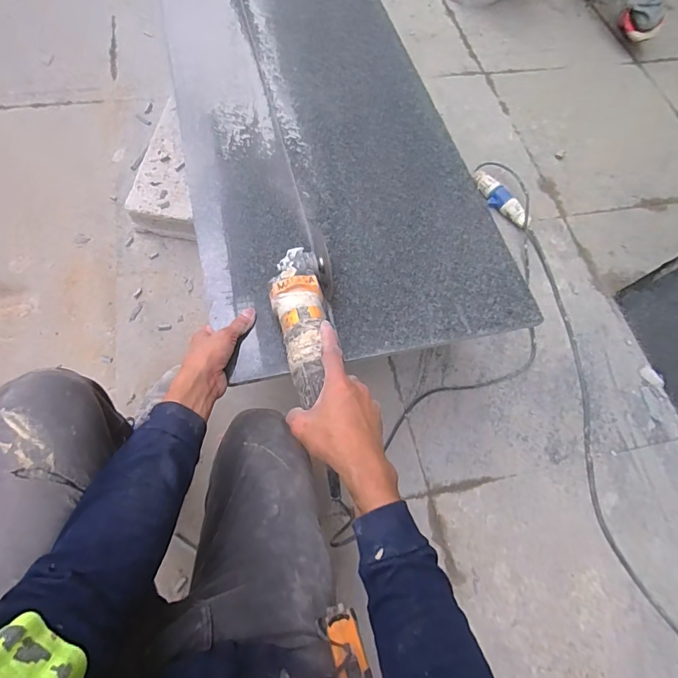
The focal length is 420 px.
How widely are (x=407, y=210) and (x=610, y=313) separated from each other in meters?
0.729

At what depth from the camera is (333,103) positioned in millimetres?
790

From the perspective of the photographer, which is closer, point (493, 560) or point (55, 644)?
point (55, 644)

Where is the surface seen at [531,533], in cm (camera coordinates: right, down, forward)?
(37.8, 38.0, 91.9)

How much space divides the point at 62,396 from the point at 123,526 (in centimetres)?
13.1

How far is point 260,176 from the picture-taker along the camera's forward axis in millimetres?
705

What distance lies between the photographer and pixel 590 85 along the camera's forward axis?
1503mm

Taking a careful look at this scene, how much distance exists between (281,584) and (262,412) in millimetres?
238

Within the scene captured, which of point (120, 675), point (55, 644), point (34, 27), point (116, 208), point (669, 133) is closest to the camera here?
point (55, 644)

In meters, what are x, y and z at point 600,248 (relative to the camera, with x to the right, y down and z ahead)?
(0.717, -0.257, 1.218)

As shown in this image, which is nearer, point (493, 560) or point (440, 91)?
point (493, 560)

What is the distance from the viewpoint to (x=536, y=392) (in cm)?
103.8

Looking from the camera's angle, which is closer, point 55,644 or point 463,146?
point 55,644

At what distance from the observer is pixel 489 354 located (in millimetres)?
1047

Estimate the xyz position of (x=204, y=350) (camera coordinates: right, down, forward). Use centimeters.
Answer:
(-17.3, 1.3, 53.0)

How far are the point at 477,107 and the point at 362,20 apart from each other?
2.016ft

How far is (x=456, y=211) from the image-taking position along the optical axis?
0.738 m

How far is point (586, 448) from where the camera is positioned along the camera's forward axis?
100.0cm

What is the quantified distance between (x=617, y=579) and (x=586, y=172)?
1091mm

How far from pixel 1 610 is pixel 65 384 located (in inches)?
6.87

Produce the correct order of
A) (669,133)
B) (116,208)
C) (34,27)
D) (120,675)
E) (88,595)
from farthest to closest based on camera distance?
(669,133), (34,27), (116,208), (120,675), (88,595)

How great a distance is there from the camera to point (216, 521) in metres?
0.592

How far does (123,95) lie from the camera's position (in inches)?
46.93
